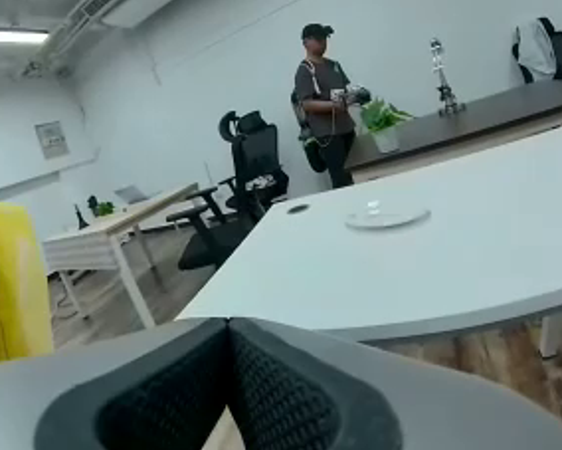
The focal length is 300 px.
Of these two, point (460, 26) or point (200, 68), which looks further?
point (200, 68)

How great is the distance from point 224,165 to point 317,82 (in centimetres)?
181.6

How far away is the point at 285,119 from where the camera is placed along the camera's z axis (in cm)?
318.4

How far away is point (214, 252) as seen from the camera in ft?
5.109

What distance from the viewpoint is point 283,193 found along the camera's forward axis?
9.271 ft

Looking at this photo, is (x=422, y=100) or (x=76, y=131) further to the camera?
(x=76, y=131)

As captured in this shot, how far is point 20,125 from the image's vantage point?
3174mm

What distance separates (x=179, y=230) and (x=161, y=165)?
0.975 meters

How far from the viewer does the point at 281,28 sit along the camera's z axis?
108.43 inches

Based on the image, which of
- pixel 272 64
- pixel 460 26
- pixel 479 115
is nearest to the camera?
pixel 479 115

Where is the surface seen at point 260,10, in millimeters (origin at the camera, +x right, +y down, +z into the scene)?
(-155, -2288, 2724)

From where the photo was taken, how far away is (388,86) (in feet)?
8.938

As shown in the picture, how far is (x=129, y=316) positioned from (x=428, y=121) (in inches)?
95.21

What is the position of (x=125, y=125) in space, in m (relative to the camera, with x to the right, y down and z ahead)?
(-2.299, -1.438, 3.886)

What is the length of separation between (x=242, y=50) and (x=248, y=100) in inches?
22.60

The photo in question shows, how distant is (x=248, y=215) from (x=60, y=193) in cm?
381.4

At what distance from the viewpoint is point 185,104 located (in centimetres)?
345.1

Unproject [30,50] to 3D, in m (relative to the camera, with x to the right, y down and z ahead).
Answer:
(-3.476, -2.360, 2.828)

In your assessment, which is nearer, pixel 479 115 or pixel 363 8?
pixel 479 115

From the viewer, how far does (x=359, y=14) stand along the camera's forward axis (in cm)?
249.1

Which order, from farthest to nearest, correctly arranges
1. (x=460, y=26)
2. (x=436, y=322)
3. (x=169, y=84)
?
1. (x=169, y=84)
2. (x=460, y=26)
3. (x=436, y=322)

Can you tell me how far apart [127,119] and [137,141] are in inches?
14.61

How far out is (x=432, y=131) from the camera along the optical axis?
121.9 cm
